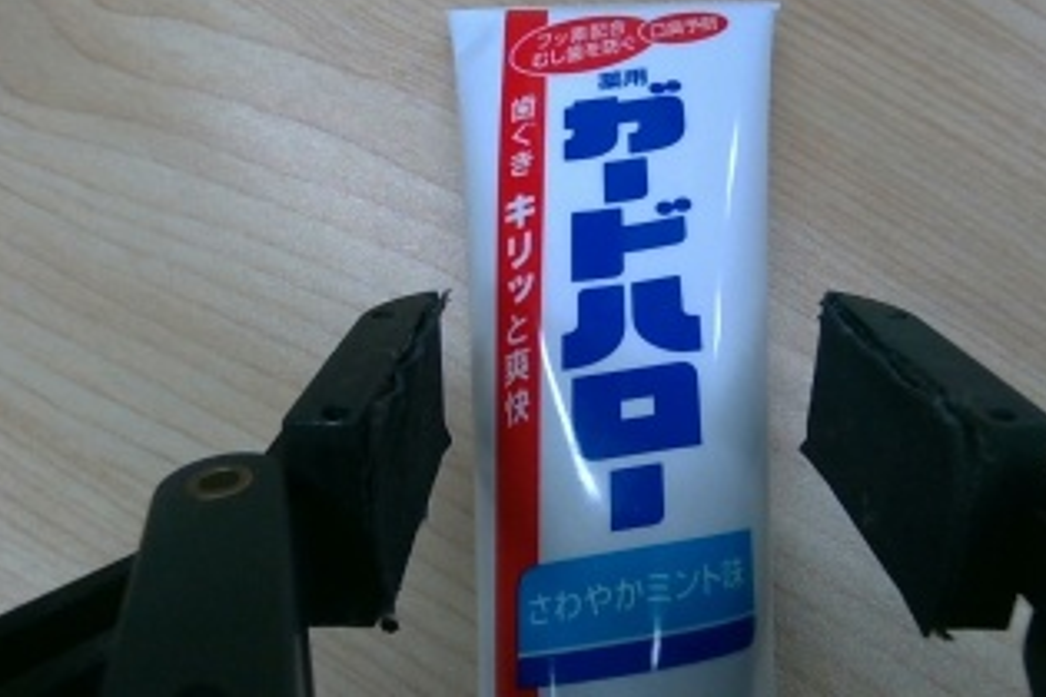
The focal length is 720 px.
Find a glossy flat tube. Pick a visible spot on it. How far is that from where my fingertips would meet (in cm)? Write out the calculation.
Where the fingertips would meet: pixel (623, 340), depth ≈ 11.2 cm
Glossy flat tube: pixel (619, 333), depth ≈ 10.2 cm
Forward = object depth - fingertip depth = 10.2 - 11.2 = -1.0 cm
Right of the fingertips ≈ -0.1 cm
Down from the fingertips ≈ -0.2 cm
Straight-line distance = √(forward² + right² + down²) = √((-1.0)² + (-0.1)² + (-0.2)²) = 1.0 cm
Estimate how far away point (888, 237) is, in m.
0.136
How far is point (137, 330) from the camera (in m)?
0.133
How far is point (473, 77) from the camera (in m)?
0.126
